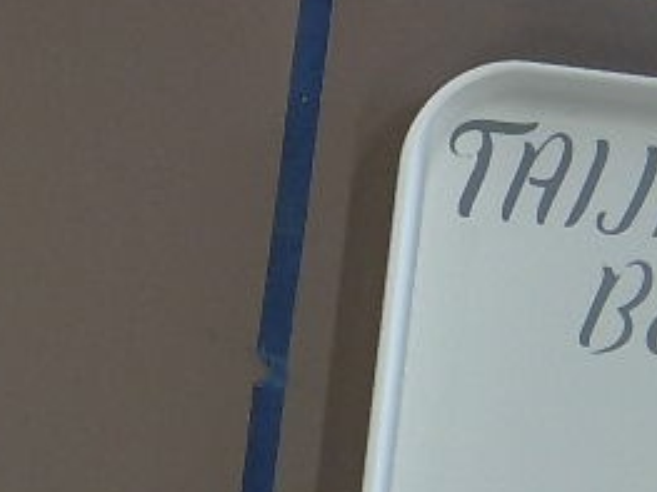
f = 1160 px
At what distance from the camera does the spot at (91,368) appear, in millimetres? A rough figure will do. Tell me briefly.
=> Maybe 348 mm.
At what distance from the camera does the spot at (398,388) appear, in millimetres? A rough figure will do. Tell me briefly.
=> Maybe 364 mm.
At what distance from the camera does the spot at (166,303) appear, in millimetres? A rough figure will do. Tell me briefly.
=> Maybe 351 mm.
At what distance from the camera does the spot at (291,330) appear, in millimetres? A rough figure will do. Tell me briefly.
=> Maybe 360 mm.
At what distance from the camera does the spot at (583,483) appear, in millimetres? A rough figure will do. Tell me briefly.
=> Maybe 380 mm.
